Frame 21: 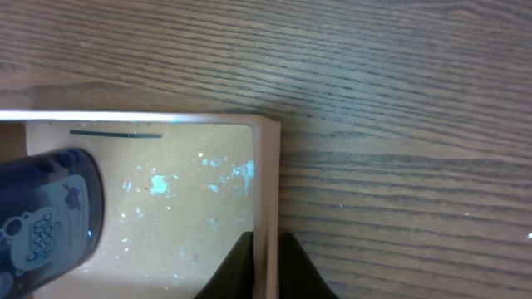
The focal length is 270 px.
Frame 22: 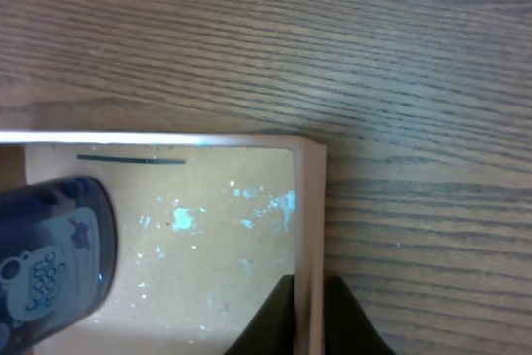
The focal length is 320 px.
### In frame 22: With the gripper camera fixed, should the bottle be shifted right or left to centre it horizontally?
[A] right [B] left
[A]

